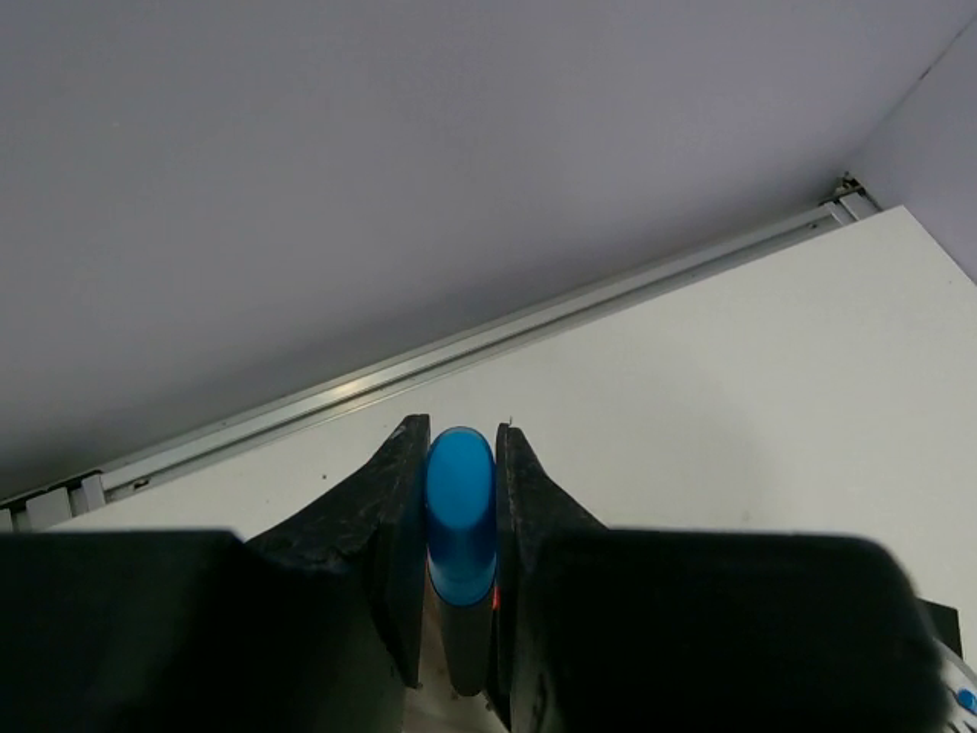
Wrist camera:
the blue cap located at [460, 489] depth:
123 mm
